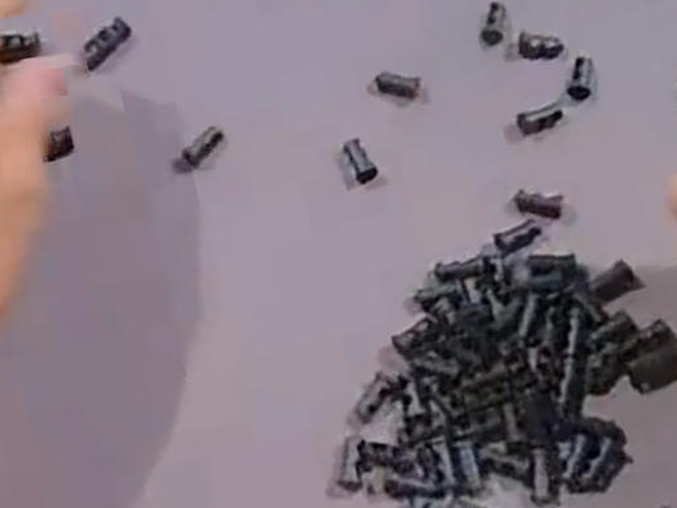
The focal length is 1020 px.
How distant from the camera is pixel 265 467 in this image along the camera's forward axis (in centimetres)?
35.7

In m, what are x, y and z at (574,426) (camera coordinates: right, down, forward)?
(0.075, 0.055, 0.332)

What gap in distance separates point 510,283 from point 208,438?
117 millimetres

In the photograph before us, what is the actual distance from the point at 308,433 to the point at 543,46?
0.17 meters

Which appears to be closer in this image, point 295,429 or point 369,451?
point 369,451

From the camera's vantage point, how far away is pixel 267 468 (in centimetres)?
35.7

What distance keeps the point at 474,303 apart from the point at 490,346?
16mm

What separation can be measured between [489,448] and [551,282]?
0.06 metres

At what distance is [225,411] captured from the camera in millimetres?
357

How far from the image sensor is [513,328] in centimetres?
34.6

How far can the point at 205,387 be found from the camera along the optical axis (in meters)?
0.36

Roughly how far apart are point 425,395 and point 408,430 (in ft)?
0.04

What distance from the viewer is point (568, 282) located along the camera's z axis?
1.150 ft

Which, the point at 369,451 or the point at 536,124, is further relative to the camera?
the point at 536,124

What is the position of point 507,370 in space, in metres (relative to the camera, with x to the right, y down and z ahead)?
(0.055, 0.038, 0.340)

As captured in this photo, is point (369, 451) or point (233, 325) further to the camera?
point (233, 325)

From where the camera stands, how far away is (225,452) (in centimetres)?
35.5

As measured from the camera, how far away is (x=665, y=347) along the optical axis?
1.126 ft

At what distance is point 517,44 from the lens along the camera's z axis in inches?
15.61

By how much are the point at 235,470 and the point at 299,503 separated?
2.5 cm

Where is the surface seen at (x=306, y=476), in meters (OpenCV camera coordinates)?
(-0.011, 0.078, 0.359)
